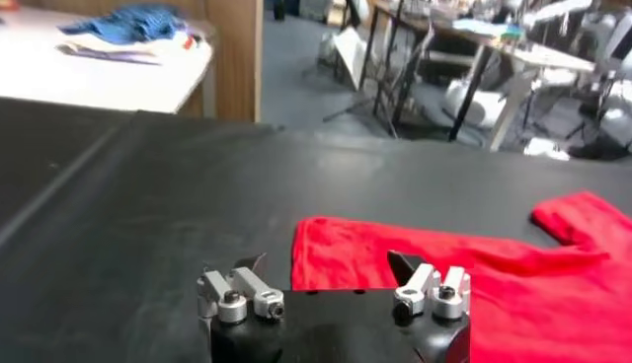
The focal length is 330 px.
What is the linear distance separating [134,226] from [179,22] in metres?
0.708

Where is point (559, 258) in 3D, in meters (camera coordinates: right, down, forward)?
(0.267, 0.084, 0.353)

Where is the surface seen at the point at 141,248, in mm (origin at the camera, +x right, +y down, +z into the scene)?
(-165, 62, 304)

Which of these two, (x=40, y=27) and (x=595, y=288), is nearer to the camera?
(x=595, y=288)

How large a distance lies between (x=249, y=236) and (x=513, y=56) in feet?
5.105

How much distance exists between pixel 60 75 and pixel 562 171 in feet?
3.028

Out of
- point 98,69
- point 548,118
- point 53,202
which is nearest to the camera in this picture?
point 53,202

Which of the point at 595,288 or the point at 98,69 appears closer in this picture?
the point at 595,288

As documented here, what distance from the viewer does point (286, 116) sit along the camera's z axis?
2.476 meters

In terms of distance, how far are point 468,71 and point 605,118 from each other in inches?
87.78

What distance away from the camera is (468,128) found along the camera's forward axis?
2.723 meters

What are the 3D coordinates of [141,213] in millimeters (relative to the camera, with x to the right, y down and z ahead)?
(-184, 33, 339)

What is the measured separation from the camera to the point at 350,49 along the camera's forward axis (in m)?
3.095

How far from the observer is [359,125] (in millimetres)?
2477

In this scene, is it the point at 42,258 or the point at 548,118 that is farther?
the point at 548,118

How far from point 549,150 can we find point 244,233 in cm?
218.7

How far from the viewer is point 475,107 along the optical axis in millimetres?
2648

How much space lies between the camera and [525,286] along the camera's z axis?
0.328 metres

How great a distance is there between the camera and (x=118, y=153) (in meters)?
0.418

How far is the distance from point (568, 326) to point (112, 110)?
2.111ft

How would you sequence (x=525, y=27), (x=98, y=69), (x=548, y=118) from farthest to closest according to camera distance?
(x=548, y=118)
(x=525, y=27)
(x=98, y=69)

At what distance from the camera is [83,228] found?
312 mm

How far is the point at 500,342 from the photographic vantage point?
0.272 meters
